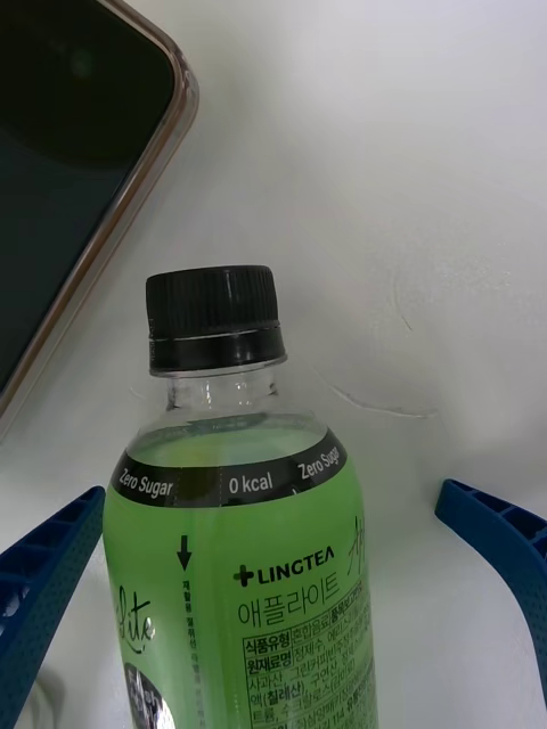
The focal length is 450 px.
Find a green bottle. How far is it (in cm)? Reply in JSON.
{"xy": [244, 534], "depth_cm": 8.2}
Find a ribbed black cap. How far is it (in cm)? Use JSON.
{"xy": [213, 305], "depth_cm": 9.3}
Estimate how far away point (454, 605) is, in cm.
14.2
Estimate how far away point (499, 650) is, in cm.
14.2
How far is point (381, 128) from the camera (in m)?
0.124
